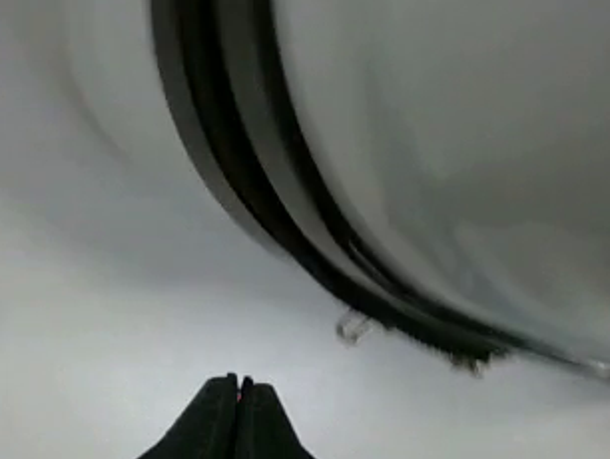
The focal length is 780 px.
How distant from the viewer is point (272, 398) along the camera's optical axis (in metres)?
0.13

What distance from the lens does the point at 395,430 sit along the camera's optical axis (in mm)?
326

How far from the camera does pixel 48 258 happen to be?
23.9 centimetres

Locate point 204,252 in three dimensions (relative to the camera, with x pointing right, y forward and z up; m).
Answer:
(-0.036, 0.268, -0.008)

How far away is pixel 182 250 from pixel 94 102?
0.189 ft

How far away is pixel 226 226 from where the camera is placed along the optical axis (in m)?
0.27

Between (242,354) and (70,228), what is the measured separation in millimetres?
80

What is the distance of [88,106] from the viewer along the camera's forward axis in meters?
0.24

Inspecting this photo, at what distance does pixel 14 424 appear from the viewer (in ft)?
0.79

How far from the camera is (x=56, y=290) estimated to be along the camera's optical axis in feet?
0.79

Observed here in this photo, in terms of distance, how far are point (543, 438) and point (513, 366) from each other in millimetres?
49

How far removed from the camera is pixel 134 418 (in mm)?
262

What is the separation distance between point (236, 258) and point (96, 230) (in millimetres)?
53

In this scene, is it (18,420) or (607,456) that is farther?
(607,456)

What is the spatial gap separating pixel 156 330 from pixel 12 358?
0.05m

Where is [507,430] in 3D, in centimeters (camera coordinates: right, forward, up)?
(9.6, 36.0, -9.5)

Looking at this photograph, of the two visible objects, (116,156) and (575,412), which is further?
(575,412)

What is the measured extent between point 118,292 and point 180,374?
0.04 metres

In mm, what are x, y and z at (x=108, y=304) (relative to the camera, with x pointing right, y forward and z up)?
(-66, 252, -25)

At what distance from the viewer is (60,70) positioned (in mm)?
233
